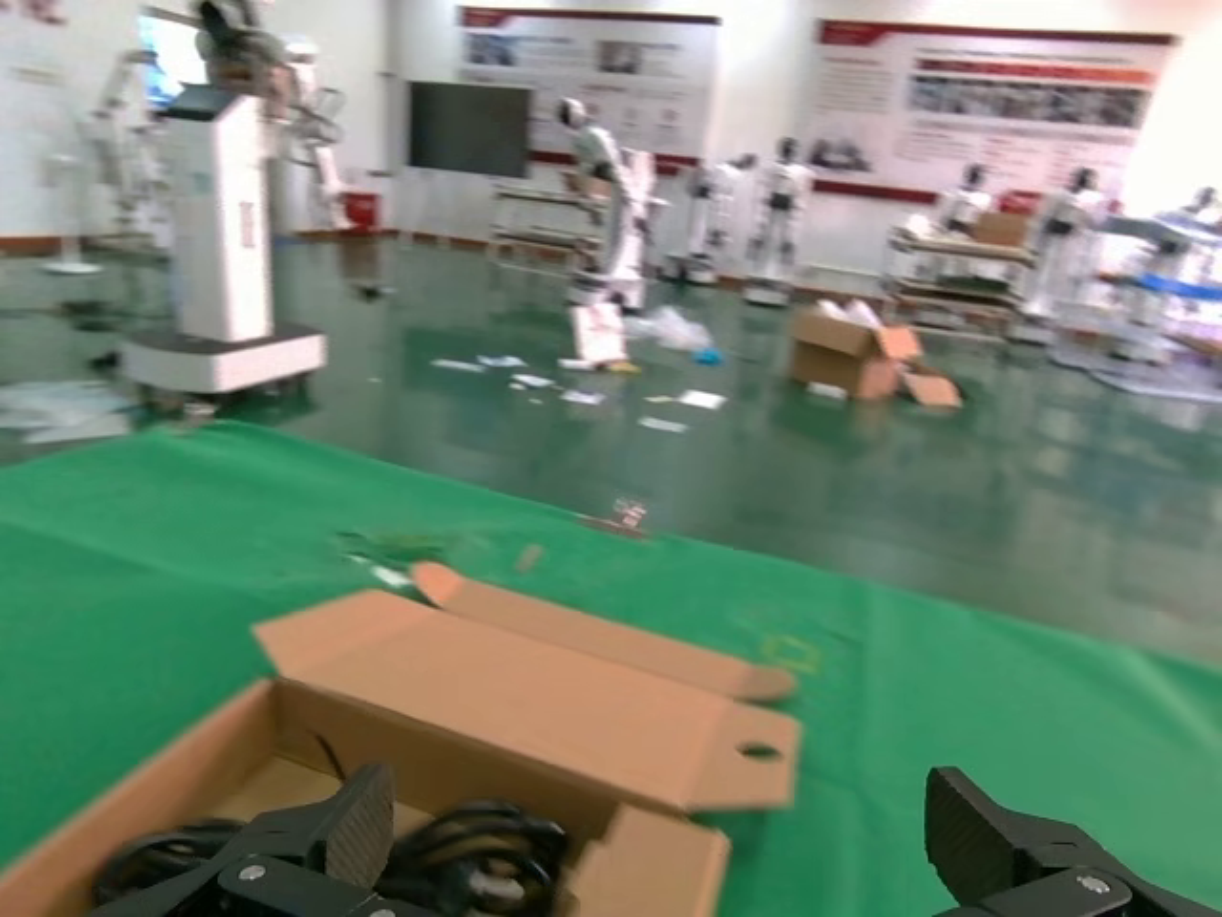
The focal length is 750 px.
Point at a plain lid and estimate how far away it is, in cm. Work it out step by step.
Location: (659, 740)
Opposite edges: (275, 620), (792, 784)
Apparent size = sqrt((792 - 275)^2 + (784 - 620)^2) = 542 px
Actual size: about 32.0 cm
Depth = focal length * actual size / apparent size = 750 * 32.0 / 542 = 44.3 cm
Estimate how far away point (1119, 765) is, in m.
0.491
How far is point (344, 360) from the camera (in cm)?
363.1
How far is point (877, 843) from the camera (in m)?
0.412
